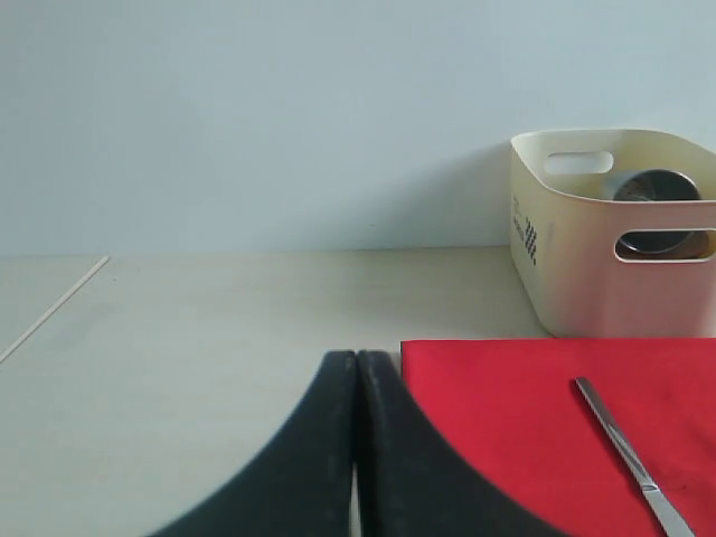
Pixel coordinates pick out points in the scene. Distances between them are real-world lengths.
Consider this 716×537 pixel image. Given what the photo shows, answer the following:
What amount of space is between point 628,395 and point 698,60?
0.375 m

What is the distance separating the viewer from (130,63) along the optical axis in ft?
1.929

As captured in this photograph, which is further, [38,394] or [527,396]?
[38,394]

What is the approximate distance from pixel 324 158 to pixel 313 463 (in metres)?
0.571

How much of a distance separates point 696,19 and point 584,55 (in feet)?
0.357

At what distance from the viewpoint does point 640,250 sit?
447mm

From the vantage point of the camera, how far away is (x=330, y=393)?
9.5 cm

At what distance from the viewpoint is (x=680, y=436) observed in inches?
14.25

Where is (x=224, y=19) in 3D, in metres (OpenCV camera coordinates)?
(-0.134, -0.228, 0.564)

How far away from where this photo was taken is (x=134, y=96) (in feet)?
1.984

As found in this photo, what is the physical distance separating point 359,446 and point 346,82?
21.00 inches

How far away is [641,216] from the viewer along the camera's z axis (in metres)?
0.413

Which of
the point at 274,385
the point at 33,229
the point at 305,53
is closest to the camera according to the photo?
the point at 274,385

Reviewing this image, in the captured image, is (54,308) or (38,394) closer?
(38,394)

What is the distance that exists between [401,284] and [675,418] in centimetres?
29.1

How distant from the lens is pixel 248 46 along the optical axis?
575 millimetres

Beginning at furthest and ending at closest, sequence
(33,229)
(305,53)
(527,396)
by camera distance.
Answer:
(33,229), (305,53), (527,396)

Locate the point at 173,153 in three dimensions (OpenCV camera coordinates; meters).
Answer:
(-0.208, -0.103, 0.633)

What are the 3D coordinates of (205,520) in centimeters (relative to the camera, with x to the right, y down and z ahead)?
(-1.6, 3.0, 6.0)

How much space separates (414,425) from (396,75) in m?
0.540

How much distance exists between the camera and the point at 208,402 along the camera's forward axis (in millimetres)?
443

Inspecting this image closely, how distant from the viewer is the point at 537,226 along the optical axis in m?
0.495

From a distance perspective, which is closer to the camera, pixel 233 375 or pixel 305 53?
pixel 233 375
